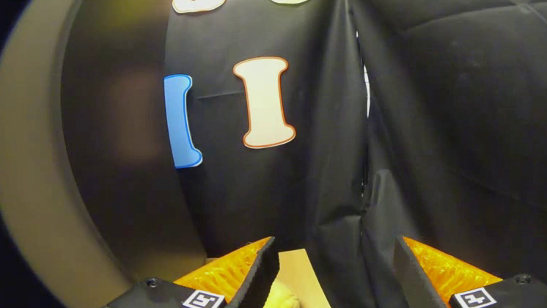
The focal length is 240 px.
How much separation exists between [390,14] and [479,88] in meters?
0.364

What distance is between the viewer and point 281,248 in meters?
0.843

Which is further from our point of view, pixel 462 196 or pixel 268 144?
pixel 268 144

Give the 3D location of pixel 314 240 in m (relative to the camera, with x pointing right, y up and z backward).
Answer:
(0.142, -0.388, -0.855)

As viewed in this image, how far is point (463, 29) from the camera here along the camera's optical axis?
0.264 metres

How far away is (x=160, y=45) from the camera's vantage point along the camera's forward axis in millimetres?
417

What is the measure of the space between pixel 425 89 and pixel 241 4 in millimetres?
649

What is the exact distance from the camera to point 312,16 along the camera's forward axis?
2.213 feet

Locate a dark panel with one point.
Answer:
(121,115)

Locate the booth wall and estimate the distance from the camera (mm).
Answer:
[487, 93], 260 mm

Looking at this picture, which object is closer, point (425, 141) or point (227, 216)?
point (425, 141)

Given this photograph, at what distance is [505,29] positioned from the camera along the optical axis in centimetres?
17.5

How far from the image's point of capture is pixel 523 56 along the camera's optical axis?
0.530 ft

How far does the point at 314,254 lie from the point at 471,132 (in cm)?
77.5

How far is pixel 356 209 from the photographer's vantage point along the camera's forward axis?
783 millimetres

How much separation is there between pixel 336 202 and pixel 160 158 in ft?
1.946

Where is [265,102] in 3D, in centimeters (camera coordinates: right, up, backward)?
(-3.0, 17.6, -70.0)

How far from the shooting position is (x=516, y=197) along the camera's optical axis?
226 millimetres

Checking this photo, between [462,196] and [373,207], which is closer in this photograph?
[462,196]
